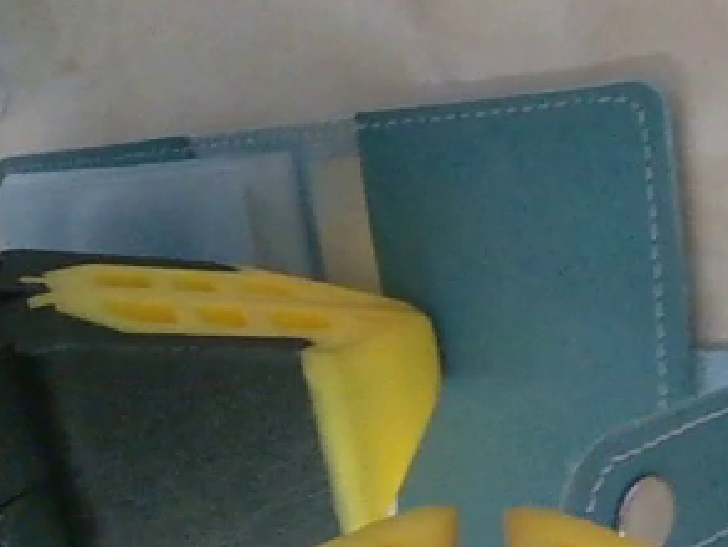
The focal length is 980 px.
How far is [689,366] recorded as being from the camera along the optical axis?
14.6 cm

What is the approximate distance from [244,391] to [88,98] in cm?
12.0

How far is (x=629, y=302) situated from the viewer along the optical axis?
5.86 inches

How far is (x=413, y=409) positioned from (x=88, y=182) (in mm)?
95

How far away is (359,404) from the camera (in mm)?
143

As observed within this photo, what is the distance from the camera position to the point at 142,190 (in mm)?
204

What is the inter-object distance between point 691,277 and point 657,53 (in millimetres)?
34

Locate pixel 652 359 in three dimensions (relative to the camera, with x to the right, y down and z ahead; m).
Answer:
(0.045, 0.013, 0.149)

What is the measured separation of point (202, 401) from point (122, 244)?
0.084m

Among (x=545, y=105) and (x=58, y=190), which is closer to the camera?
(x=545, y=105)

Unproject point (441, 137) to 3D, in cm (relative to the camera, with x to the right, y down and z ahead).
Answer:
(1.3, -2.3, 16.5)

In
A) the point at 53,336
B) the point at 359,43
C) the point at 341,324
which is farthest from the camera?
the point at 359,43

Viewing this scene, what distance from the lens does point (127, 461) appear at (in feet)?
0.432

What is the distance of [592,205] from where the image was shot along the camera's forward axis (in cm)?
14.8

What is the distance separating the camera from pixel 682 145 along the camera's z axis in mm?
143

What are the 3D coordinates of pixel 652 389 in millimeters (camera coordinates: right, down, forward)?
(45, 18, 150)

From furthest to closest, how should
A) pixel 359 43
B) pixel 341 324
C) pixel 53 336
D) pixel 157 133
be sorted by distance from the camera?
1. pixel 157 133
2. pixel 359 43
3. pixel 341 324
4. pixel 53 336

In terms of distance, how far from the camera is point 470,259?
166 mm

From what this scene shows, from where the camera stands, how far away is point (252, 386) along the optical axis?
135 millimetres

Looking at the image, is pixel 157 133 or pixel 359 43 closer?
pixel 359 43

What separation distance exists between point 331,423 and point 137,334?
0.029m

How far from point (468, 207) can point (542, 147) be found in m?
0.018

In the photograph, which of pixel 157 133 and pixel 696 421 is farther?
pixel 157 133
